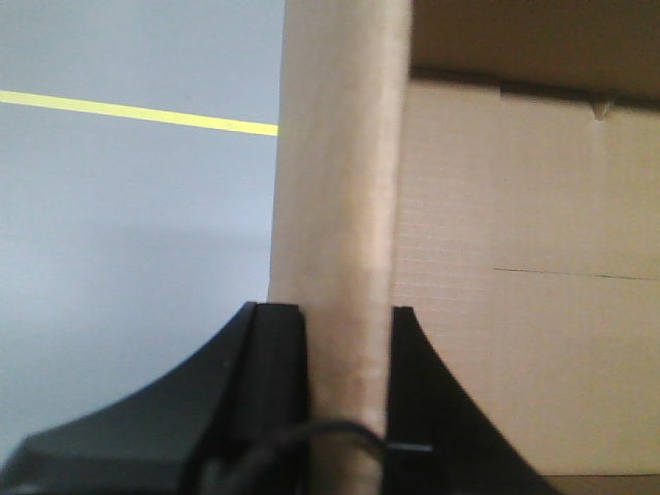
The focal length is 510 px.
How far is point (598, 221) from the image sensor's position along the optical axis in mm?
350

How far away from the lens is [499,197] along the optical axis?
1.112ft

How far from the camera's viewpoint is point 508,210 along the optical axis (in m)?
0.338

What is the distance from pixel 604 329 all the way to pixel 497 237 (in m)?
0.094

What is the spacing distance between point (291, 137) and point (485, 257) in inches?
8.33

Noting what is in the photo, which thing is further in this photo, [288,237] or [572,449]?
[572,449]

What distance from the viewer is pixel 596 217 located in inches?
13.80

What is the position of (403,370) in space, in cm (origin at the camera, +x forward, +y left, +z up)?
(8.8, -1.4, -2.5)

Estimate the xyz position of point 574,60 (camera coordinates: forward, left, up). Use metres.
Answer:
(0.314, -0.157, 0.102)

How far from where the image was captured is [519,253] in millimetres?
333

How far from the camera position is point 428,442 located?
0.228 ft

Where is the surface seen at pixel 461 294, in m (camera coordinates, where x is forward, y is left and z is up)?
(0.325, -0.090, -0.044)

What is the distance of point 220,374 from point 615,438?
350mm

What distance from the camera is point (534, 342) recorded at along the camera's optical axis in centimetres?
33.0

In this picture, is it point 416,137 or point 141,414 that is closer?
point 141,414

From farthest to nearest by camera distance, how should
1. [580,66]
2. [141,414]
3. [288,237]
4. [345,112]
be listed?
[580,66]
[288,237]
[345,112]
[141,414]

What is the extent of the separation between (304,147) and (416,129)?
0.717ft

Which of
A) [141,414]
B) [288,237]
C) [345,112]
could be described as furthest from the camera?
[288,237]

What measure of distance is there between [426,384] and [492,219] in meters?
0.270

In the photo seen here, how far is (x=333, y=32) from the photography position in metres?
0.112

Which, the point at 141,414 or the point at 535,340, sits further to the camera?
the point at 535,340

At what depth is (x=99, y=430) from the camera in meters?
0.063

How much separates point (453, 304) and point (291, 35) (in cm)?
20.5
